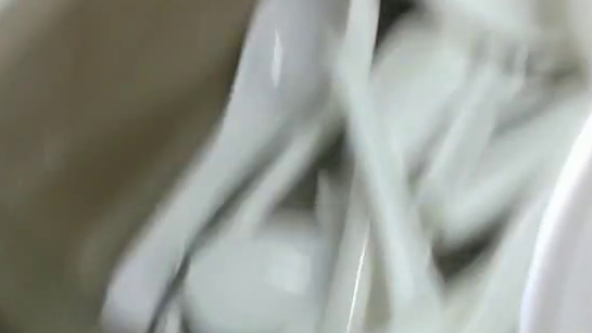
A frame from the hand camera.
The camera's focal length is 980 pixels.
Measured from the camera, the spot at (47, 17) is 0.295 m away.
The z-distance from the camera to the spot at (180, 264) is 0.327 m.
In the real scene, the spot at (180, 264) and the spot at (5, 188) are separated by 0.063 m, point to point.
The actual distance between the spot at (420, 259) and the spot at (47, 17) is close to 0.133 m.
